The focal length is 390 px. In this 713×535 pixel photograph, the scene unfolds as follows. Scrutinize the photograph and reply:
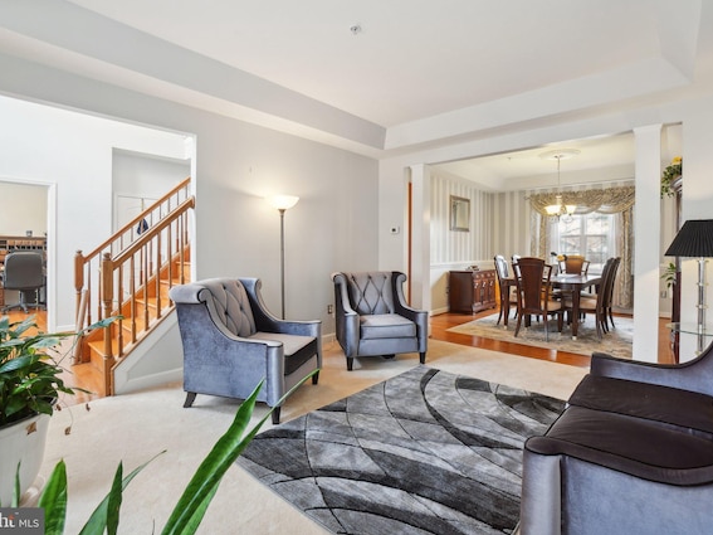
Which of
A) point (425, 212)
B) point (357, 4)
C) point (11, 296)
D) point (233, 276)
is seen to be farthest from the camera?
point (11, 296)

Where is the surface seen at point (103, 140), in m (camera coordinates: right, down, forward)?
(-3.60, -1.81, 5.52)

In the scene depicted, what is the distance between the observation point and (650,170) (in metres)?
3.43

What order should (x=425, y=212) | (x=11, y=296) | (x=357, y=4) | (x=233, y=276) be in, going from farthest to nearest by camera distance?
(x=11, y=296) → (x=425, y=212) → (x=233, y=276) → (x=357, y=4)

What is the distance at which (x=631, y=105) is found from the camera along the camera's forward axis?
3364 mm

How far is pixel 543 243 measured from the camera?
7.77m

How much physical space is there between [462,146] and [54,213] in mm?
5335

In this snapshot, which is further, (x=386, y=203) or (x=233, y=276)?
(x=386, y=203)

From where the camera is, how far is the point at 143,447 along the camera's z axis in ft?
7.41

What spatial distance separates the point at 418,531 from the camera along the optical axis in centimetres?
157

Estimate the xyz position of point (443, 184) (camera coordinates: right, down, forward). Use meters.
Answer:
(1.57, -1.50, 6.94)

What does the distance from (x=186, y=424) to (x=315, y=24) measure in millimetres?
2835

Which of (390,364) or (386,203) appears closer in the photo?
(390,364)

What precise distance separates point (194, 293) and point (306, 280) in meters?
1.94

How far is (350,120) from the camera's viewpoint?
14.4ft

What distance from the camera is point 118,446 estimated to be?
2274mm

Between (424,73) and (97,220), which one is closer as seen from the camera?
(424,73)

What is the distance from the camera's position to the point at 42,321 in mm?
5959

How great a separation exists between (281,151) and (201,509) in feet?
12.9

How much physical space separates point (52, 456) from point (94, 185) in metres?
4.42

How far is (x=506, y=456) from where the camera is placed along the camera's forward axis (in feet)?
7.00

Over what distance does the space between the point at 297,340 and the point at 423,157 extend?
3.07 m

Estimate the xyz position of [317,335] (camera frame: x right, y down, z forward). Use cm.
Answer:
(-32, 56, 320)
